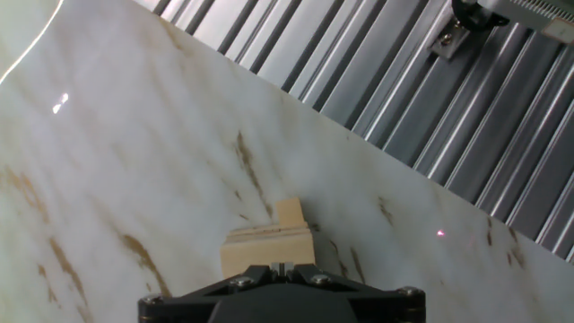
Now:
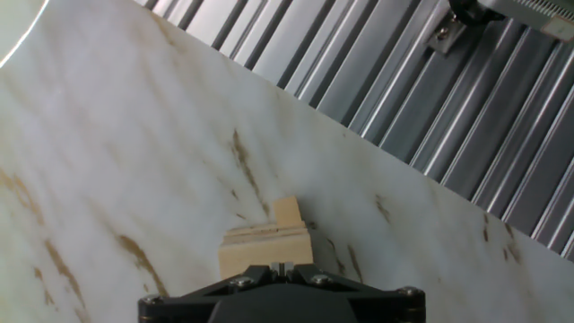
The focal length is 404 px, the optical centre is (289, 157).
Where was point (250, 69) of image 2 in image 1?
[255, 73]
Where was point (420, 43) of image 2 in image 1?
[424, 48]
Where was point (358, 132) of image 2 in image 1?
[361, 135]
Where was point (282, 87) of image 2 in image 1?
[286, 90]
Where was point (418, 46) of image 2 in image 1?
[422, 50]
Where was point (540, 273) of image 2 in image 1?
[544, 279]
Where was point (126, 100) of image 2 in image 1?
[133, 102]
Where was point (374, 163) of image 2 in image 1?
[377, 166]
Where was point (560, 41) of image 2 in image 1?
[564, 45]
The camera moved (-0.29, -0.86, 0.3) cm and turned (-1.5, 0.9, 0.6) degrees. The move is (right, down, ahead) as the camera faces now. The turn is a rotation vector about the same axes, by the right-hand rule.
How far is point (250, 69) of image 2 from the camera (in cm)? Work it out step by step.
Same point in image 1: (255, 73)
Lens distortion: small
With the camera's turn undone = (255, 73) rotated by (1.5, -0.9, -0.6) degrees = (247, 62)
Shift in y = 62 − 69 = -7 px, too small to triangulate
Estimated depth ≈ 42.8 cm
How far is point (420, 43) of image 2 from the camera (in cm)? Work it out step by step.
Same point in image 1: (424, 48)
Lens distortion: small
With the camera's turn undone = (424, 48) rotated by (1.5, -0.9, -0.6) degrees = (417, 36)
Shift in y = 36 − 43 = -7 px, too small to triangulate
Estimated depth ≈ 43.9 cm
